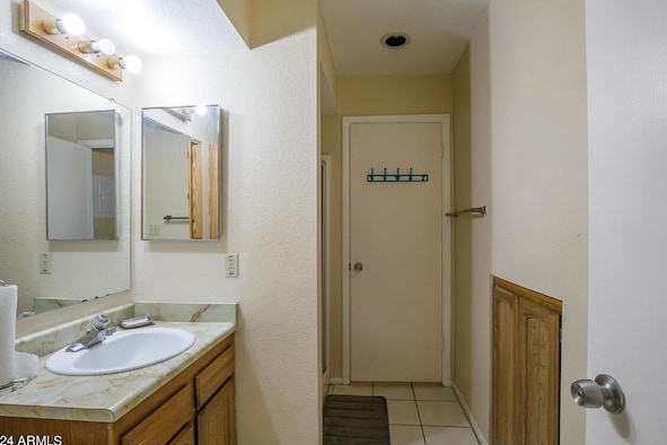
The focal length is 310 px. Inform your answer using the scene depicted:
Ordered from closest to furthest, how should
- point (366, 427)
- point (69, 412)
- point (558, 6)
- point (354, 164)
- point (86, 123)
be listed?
point (69, 412) < point (558, 6) < point (86, 123) < point (366, 427) < point (354, 164)

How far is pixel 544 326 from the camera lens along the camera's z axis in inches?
47.2

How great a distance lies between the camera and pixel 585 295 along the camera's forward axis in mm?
963

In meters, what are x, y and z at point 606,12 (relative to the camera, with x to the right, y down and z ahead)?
(0.51, -0.39, 0.56)

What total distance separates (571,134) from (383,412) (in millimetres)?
2044

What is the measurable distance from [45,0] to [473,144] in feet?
7.25

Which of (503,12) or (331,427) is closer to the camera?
(503,12)

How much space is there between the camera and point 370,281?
2557mm

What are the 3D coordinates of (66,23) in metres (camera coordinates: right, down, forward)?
(-1.04, -0.77, 1.22)

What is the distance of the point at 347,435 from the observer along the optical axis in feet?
6.34

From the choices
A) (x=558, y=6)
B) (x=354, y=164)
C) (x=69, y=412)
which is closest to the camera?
(x=69, y=412)

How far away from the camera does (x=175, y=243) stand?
1.66 meters

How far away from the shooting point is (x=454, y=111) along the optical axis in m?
2.46

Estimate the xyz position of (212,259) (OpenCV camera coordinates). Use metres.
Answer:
(-0.63, 0.19, 1.63)

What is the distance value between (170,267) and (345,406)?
1571 mm

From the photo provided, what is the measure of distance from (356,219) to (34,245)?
1905mm

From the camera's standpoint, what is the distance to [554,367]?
44.9 inches

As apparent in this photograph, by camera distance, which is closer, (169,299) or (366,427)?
(169,299)

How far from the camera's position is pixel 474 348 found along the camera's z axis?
6.53ft

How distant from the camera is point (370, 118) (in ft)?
8.37

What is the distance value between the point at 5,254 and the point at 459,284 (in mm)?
2488

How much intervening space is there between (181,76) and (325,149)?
1.20m

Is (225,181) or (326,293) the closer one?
(225,181)
